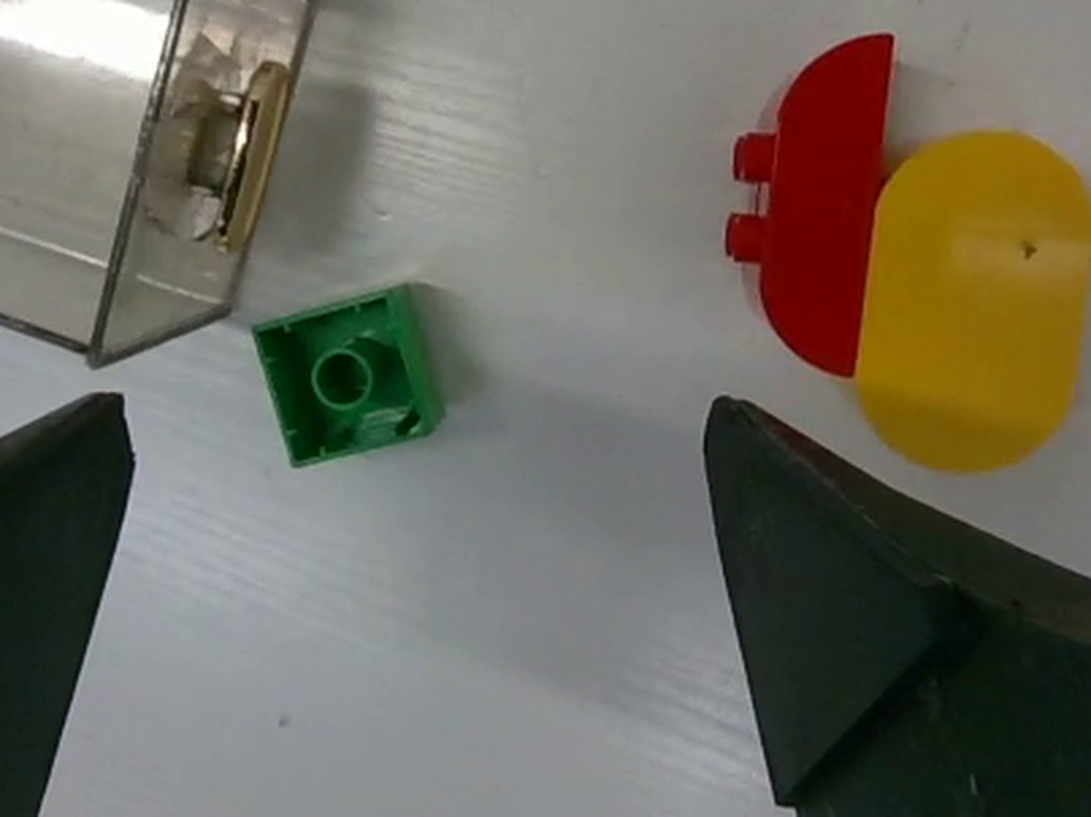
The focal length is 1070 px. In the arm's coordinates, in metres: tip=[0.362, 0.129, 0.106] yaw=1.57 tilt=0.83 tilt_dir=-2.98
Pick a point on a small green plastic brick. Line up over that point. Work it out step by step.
Small green plastic brick: at (342, 363)
Going straight down, the gripper lands at: (500, 349)
Offset right in the picture: about -0.032 m
Offset up in the picture: about -0.002 m
Picture right, in the arm's axes = (cos(yaw), sin(yaw)) = (cos(1.57), sin(1.57)) = (0.001, 1.000)
Picture up, in the arm's axes = (-sin(yaw), cos(yaw)) = (-1.000, 0.001)
Move = offset right * picture right + offset up * picture up = -0.032 * (0.001, 1.000) + (-0.002) * (-1.000, 0.001) = (0.002, -0.032) m
Target = tip + move = (0.362, 0.129) + (0.002, -0.032) = (0.364, 0.097) m
Distance to move = sqrt(0.002^2 + (-0.032)^2) = 0.032 m
Lined up already (within 0.02 m)? 0.032 >= 0.02, so no
